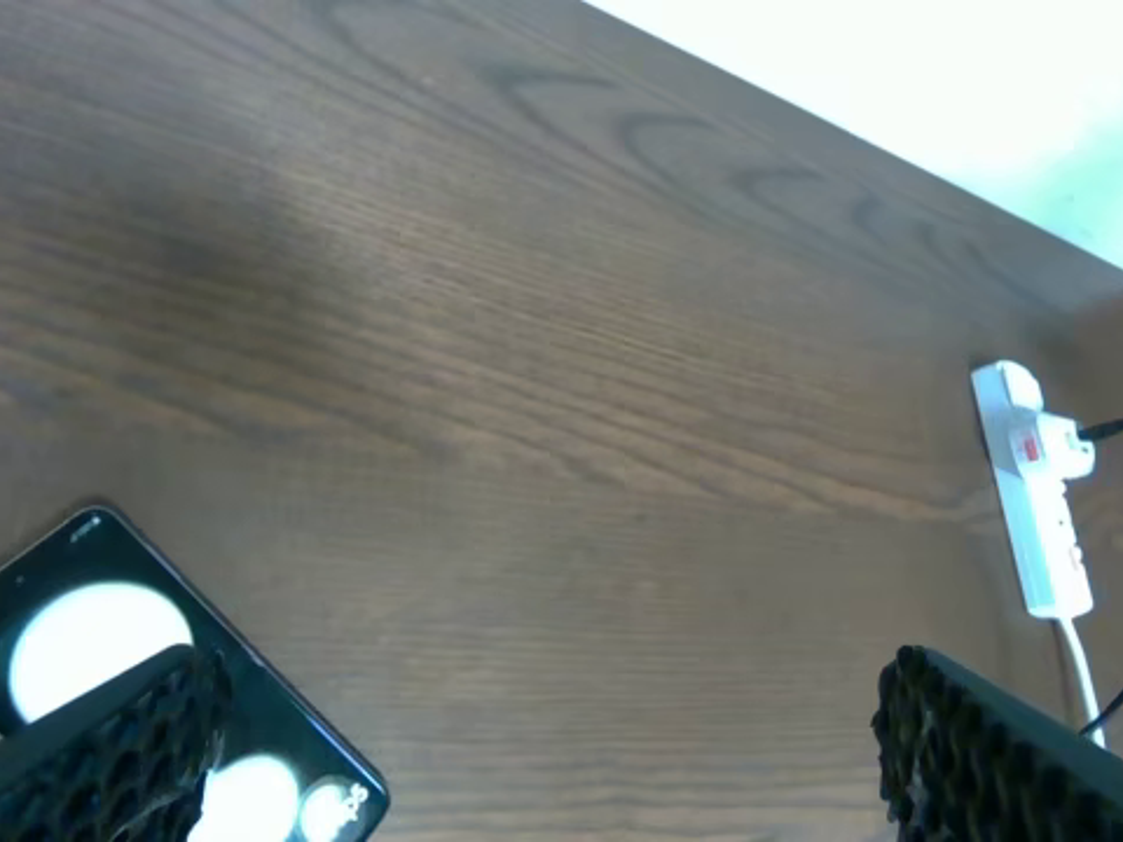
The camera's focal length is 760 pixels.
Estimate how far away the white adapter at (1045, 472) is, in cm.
59.3
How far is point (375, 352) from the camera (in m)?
0.364
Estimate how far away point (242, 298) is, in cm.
33.8
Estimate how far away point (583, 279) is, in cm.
44.8
